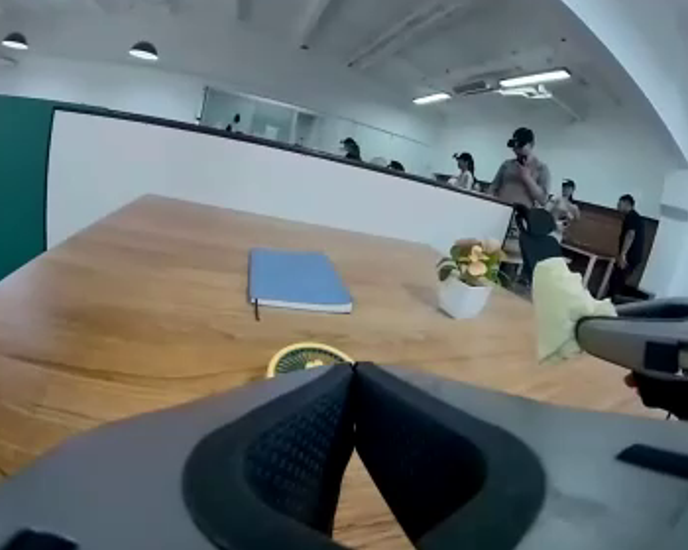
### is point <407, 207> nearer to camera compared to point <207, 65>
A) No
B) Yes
B)

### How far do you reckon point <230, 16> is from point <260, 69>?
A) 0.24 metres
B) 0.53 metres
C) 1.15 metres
C)

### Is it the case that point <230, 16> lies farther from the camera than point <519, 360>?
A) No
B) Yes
B)

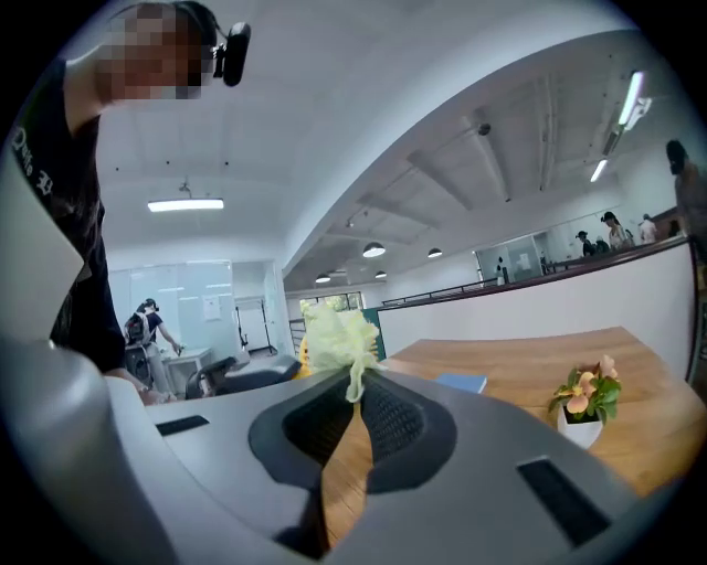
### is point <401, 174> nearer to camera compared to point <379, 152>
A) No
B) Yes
A)

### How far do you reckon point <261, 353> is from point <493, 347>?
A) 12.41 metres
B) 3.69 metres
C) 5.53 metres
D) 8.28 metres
C)

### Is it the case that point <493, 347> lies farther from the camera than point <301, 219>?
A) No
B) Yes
A)

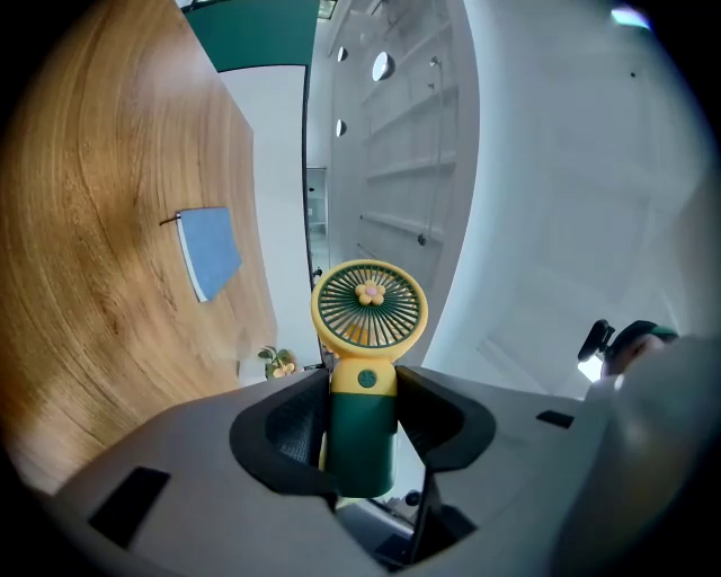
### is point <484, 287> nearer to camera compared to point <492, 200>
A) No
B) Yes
A)

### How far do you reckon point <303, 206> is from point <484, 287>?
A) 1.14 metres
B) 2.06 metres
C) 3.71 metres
B)

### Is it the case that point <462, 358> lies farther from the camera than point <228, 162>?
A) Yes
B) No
A)

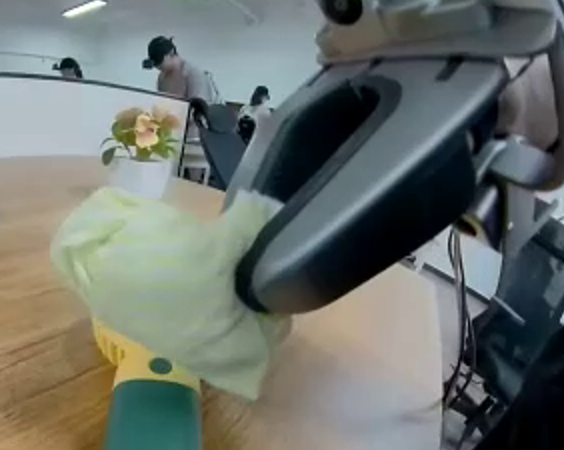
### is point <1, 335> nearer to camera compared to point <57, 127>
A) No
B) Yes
B)

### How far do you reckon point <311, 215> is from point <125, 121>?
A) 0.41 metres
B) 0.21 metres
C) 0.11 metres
A)

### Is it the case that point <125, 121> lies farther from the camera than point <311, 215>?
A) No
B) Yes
B)

